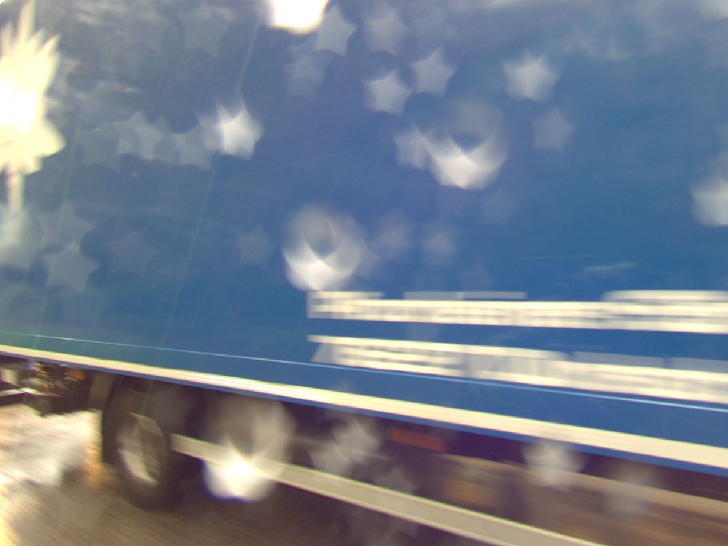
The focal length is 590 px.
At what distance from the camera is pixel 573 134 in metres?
1.91

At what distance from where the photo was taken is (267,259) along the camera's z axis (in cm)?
303

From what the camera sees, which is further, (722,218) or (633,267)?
(633,267)

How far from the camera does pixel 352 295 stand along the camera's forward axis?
261 cm

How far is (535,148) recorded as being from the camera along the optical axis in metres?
1.97

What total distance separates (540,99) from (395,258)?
0.86m

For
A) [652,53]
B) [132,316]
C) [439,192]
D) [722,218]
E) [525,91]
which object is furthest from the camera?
[132,316]

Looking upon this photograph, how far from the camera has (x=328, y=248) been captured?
106 inches

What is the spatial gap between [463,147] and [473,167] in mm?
86

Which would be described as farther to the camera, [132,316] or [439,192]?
[132,316]

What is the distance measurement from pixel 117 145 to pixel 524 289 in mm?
3024

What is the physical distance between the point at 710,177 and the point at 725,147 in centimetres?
10

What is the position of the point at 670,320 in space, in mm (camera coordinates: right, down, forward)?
(933, 142, 1719)

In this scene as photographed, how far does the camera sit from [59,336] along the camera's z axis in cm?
452

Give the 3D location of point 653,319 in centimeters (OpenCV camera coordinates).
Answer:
(90, 14, 176)

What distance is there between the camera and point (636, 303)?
181 centimetres

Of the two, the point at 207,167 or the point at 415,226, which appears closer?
the point at 415,226

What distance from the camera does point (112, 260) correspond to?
13.2 feet

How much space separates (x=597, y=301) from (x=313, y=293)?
1297 mm

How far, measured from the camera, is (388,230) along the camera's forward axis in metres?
2.53

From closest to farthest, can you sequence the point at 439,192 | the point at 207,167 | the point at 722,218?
the point at 722,218, the point at 439,192, the point at 207,167

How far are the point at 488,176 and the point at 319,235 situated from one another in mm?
934

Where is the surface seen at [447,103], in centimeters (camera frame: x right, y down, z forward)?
(32, -64, 228)
